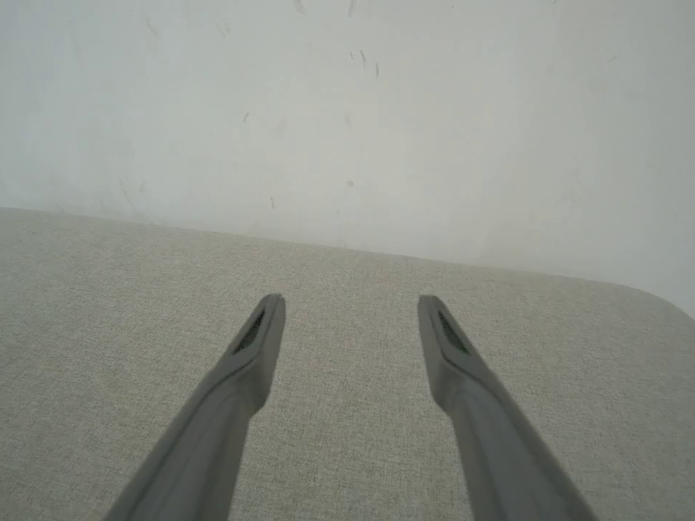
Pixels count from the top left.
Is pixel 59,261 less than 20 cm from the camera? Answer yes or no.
No

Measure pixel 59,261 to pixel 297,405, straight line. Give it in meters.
0.32 m

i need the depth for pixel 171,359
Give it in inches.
Roughly 11 in from the viewpoint.

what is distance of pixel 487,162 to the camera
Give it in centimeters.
Roughly 48 cm from the viewpoint.

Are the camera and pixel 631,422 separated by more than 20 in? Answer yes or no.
No

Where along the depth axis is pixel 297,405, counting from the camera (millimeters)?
About 249 mm.

